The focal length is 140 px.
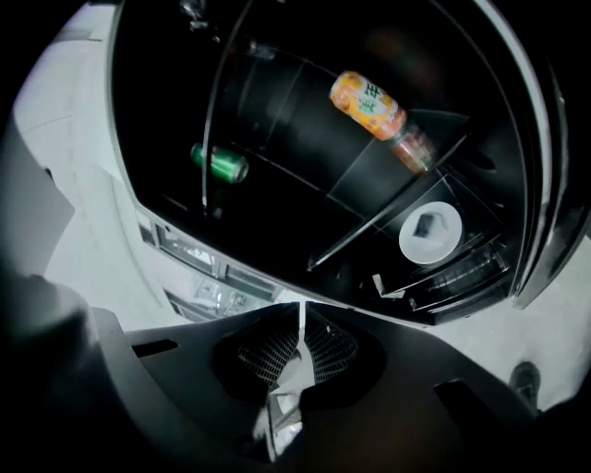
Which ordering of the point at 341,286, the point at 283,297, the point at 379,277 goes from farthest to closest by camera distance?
the point at 283,297, the point at 379,277, the point at 341,286

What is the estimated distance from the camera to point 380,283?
1.028 ft

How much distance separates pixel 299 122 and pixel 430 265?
570mm

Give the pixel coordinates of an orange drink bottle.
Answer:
(379, 111)

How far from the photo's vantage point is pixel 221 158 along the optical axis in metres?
0.23

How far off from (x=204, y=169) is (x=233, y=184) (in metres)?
0.13

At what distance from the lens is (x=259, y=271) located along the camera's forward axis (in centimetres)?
21.9

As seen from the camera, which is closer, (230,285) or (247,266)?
(247,266)

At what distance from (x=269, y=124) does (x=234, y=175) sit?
0.477ft

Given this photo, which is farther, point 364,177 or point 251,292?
point 251,292

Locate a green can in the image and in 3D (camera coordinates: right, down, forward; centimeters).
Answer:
[219,163], at (-15.8, -13.9, 22.6)

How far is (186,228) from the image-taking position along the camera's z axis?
0.19 metres

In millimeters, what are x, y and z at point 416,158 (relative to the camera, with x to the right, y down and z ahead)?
(184, -125, 170)

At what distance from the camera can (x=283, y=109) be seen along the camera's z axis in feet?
0.77

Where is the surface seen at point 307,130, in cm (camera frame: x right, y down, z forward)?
(1.2, -22.9, 26.2)

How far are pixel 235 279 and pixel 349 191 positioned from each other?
147.9cm

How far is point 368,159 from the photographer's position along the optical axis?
28.1cm

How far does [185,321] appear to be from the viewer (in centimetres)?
241.9

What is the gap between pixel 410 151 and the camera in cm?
16.6
